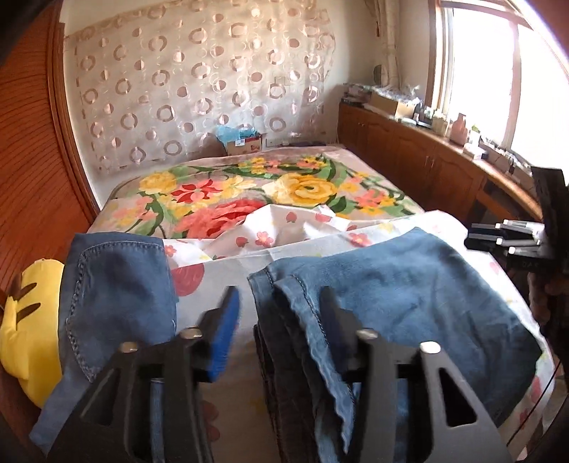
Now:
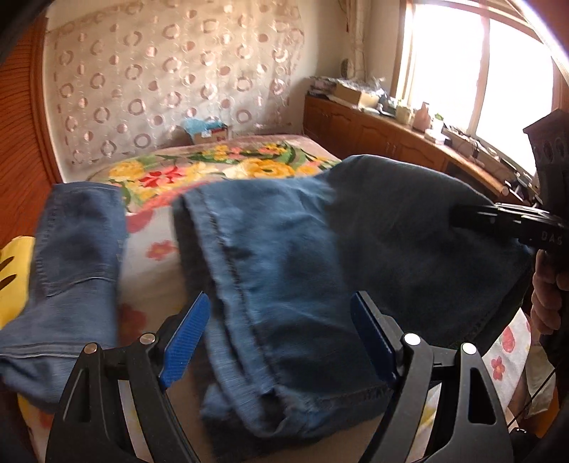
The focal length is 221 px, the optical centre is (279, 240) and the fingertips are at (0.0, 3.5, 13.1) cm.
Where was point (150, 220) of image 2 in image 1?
[201, 279]
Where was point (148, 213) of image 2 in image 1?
[198, 268]
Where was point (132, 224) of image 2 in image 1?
[181, 284]
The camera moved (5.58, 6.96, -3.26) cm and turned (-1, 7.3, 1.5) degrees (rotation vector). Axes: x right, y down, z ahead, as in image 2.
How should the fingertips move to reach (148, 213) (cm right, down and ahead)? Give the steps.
Same point in image 1: (198, 268)
Lens distortion: too large to triangulate
Depth ≈ 26.6 cm
Right of the camera ≈ -18.1 cm
Down from the camera ≈ -3.8 cm
From the fingertips = (right, down, depth) - fingertips = (-18.1, -3.8, 26.6) - (0.0, 3.5, 13.1) = (-18.1, -7.3, 13.5) cm
Would closing now pinch that exact spot? no
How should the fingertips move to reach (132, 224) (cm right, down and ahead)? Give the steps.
Same point in image 1: (181, 284)
Lens distortion: too large to triangulate
Depth ≈ 24.6 cm
Right of the camera ≈ -19.5 cm
Down from the camera ≈ -2.2 cm
From the fingertips = (right, down, depth) - fingertips = (-19.5, -2.2, 24.6) - (0.0, 3.5, 13.1) = (-19.5, -5.7, 11.5) cm
Would closing now pinch that exact spot? no
